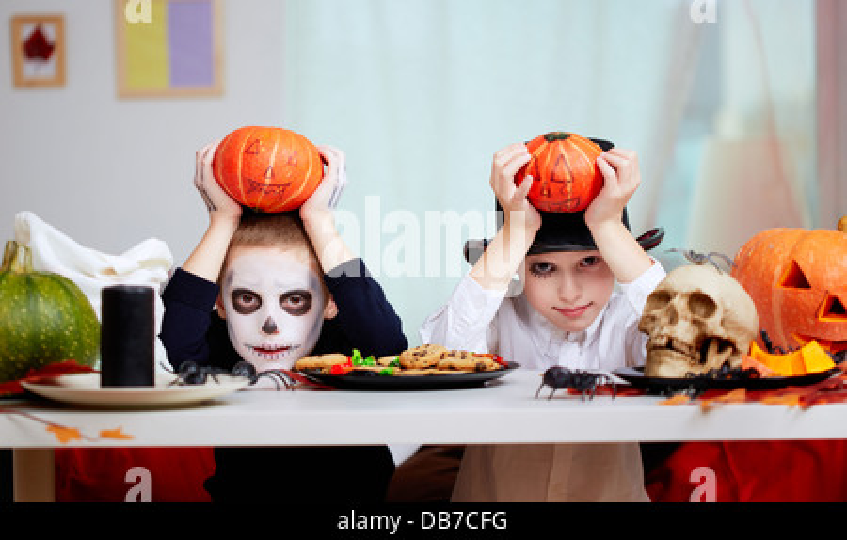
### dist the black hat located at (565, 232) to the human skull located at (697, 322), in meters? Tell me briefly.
Close to 0.46m.

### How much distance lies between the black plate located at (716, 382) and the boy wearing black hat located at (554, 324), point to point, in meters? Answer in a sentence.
I get 0.61m.

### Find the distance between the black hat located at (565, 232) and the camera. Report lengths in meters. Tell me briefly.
Roughly 1.96m from the viewpoint.

